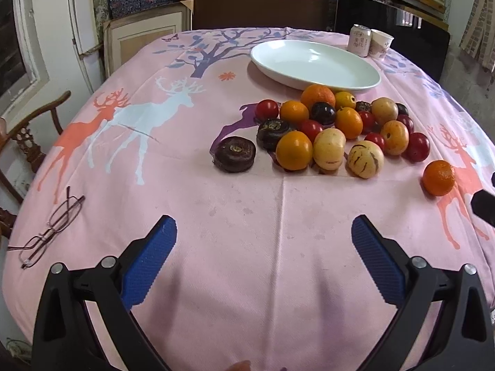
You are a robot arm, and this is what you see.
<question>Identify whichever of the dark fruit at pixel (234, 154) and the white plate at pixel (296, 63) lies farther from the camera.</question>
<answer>The white plate</answer>
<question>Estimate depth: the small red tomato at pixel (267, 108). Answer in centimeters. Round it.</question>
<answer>26 cm</answer>
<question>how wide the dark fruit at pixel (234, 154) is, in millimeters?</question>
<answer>40 mm</answer>
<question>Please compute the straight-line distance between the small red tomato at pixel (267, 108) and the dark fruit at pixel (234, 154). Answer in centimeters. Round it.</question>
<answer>9 cm</answer>
